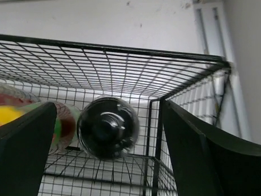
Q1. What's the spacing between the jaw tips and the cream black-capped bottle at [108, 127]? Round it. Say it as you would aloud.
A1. Four centimetres.

